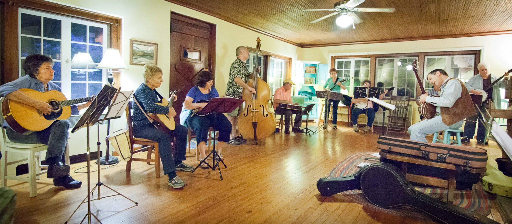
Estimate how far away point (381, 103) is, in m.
3.96
